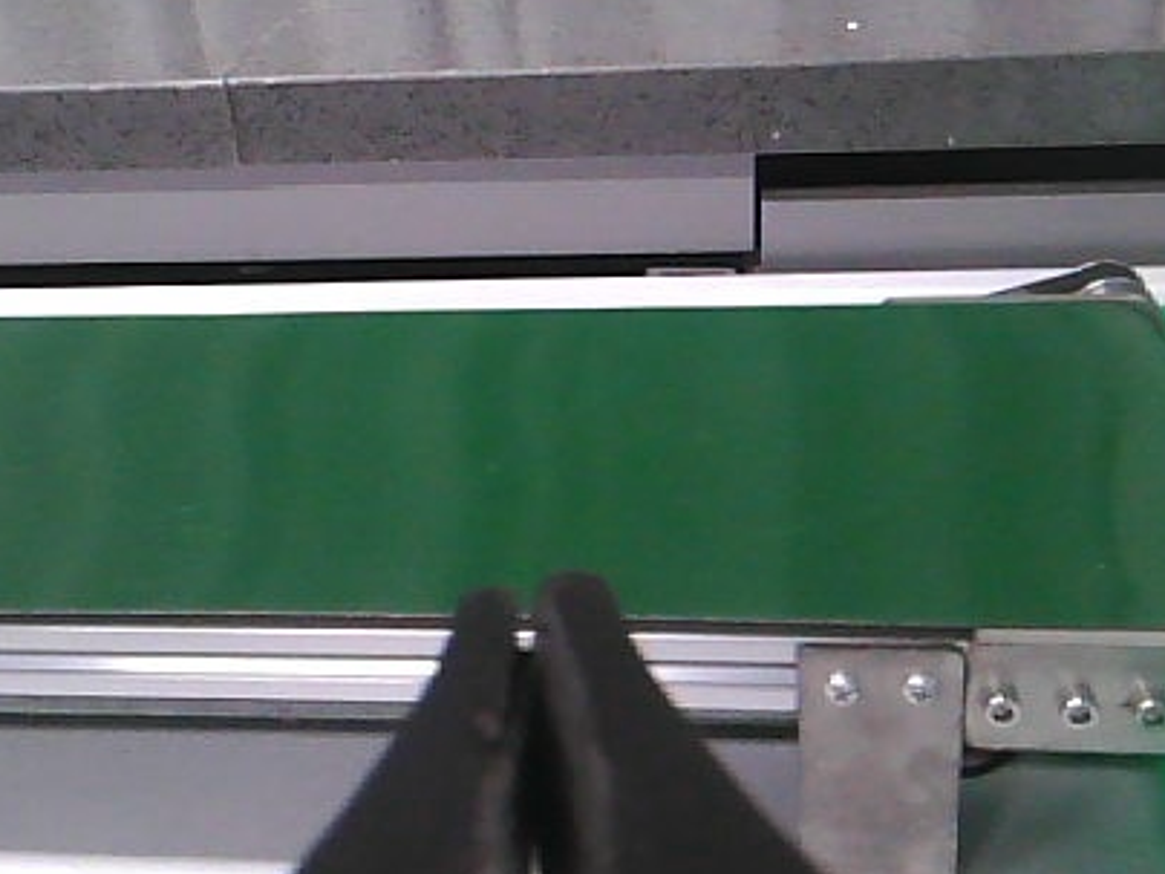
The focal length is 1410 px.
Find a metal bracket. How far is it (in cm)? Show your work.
Pixel: (878, 705)
Endpoints: (803, 770), (958, 770)
Size in the image = 958 - 803 = 155 px
Actual size ≈ 3.1 cm
Depth = focal length × actual size / size in the image = 1410 × 3.1 / 155 = 28.2 cm
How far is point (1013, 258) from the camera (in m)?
0.591
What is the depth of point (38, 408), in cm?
39.8
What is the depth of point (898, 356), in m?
0.385
